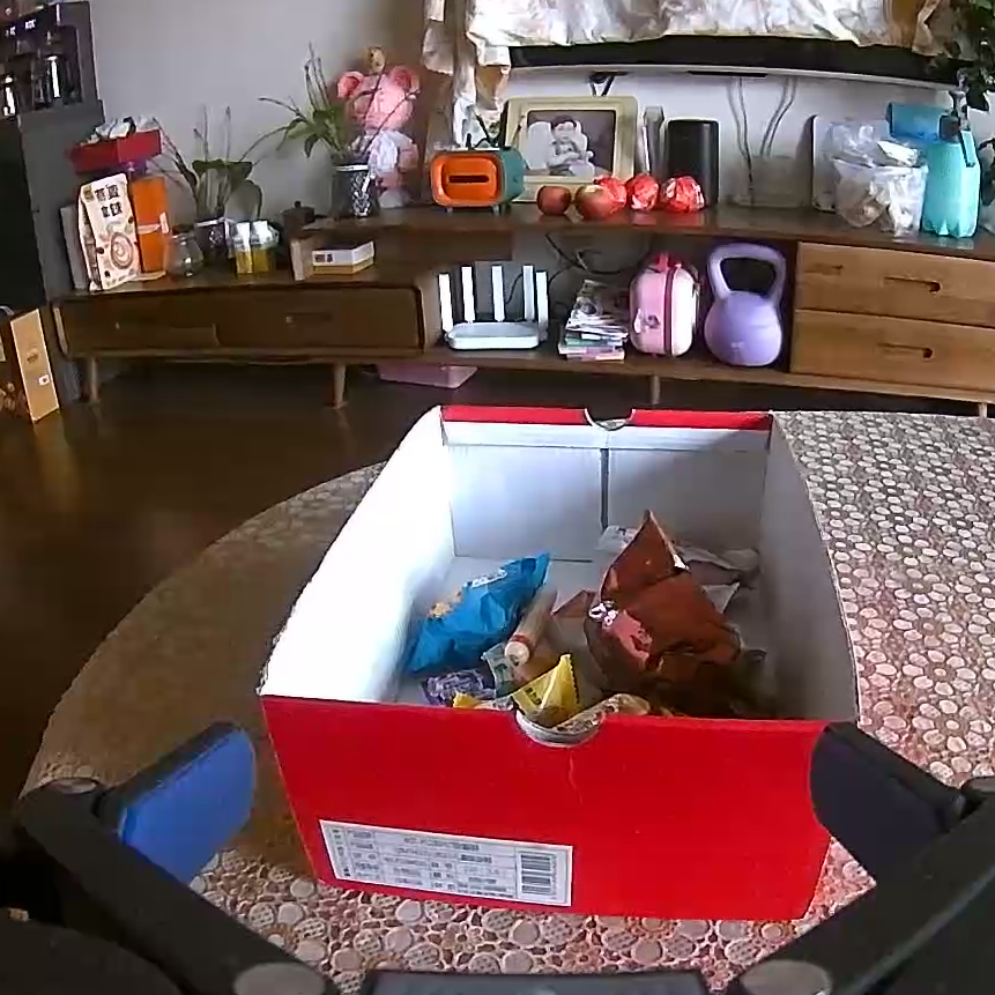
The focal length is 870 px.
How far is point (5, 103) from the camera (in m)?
2.077
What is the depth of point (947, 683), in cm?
43.0
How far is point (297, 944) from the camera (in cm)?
30.9
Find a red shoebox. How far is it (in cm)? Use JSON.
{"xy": [411, 800], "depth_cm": 29.6}
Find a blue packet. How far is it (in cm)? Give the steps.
Pixel: (469, 622)
Endpoints: (406, 666), (545, 573)
Apparent size = √((545 - 406)² + (666 - 573)²) = 167 px
True size ≈ 8.9 cm
Distance = focal length · true size / apparent size = 870 · 8.9 / 167 = 46.4 cm
